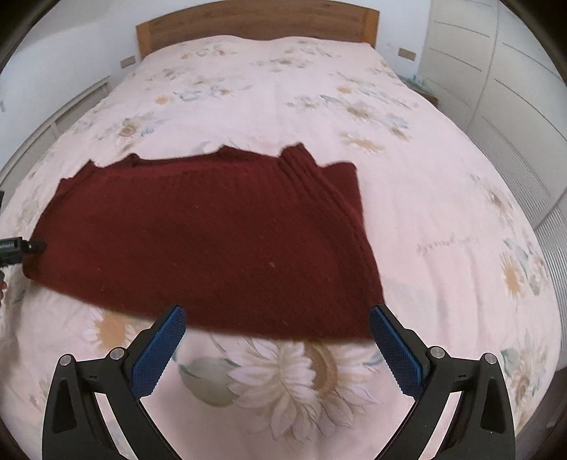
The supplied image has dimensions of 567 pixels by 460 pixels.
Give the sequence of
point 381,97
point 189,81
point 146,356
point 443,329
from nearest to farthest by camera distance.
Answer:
point 146,356
point 443,329
point 381,97
point 189,81

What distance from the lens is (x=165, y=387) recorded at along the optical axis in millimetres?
144

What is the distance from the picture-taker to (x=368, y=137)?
1.132ft

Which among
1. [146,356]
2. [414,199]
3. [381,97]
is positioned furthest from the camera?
[381,97]

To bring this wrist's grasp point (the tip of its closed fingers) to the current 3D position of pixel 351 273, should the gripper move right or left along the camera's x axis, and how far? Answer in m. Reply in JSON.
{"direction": "right", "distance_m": 0.061}

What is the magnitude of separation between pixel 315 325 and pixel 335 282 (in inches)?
1.57

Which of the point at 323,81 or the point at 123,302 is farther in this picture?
the point at 323,81

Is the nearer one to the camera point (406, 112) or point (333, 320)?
point (333, 320)

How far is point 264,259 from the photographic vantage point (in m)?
0.198

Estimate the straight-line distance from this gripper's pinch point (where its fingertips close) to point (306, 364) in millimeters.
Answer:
76

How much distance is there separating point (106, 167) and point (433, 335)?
0.526 meters

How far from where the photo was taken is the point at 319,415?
0.447 ft

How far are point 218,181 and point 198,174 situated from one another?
3.1 cm

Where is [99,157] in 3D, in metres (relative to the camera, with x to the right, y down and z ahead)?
(-0.396, -0.187, 0.334)

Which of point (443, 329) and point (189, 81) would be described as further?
point (189, 81)

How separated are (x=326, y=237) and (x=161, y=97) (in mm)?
705

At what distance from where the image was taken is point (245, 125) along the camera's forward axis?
359mm

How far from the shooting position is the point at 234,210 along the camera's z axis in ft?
0.733

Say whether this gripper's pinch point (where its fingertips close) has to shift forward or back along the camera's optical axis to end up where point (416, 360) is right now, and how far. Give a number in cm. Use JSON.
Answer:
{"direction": "back", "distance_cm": 6.7}

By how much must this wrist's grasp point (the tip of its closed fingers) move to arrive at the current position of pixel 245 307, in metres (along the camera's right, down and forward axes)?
(-0.029, 0.018, 0.048)

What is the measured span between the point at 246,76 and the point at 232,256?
0.706 meters

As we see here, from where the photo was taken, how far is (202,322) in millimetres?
169

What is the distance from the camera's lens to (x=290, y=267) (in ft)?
0.629

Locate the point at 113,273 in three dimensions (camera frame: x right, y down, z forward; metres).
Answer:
(-0.181, 0.035, 0.188)

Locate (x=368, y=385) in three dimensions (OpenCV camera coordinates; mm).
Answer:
(76, 122, 147)

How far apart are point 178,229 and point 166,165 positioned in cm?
13.8

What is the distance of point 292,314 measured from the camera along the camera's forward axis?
174mm
